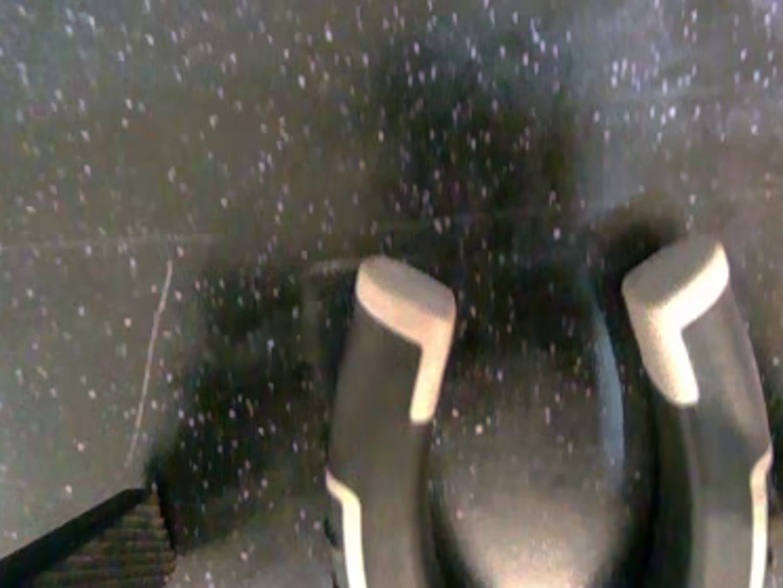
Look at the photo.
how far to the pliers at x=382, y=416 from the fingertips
~2.8cm

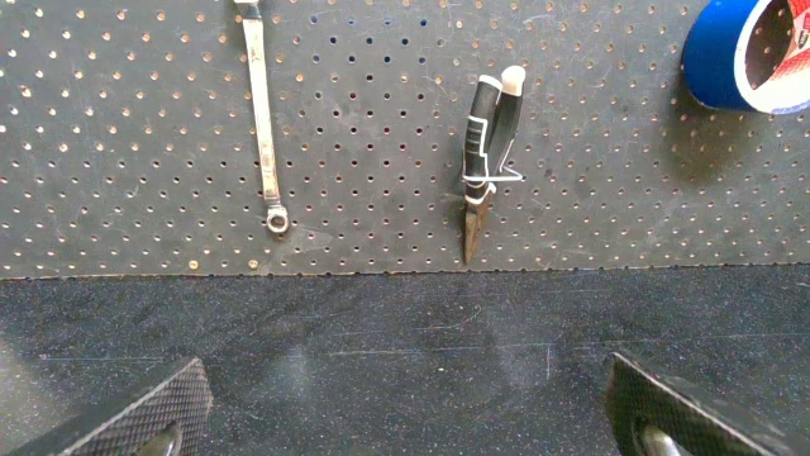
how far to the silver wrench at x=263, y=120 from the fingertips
~26.5cm

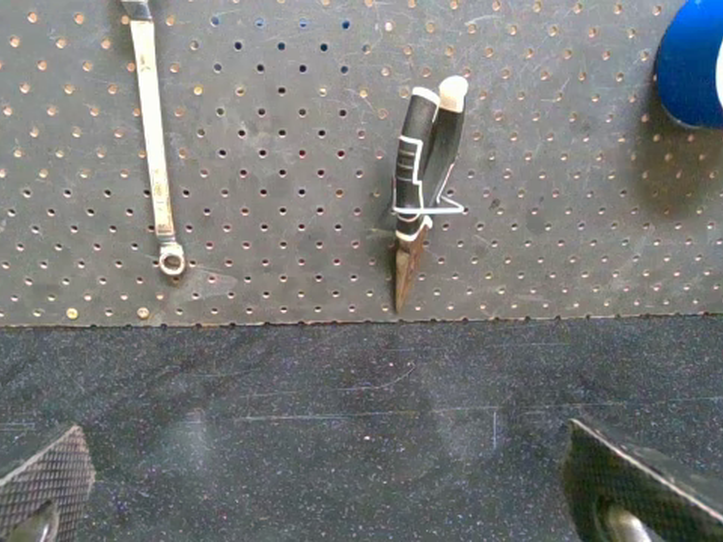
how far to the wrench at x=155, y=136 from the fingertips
~26.5cm

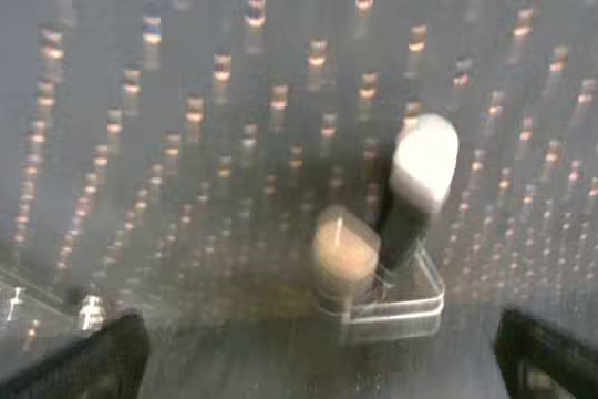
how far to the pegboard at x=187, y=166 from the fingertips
~6.9cm

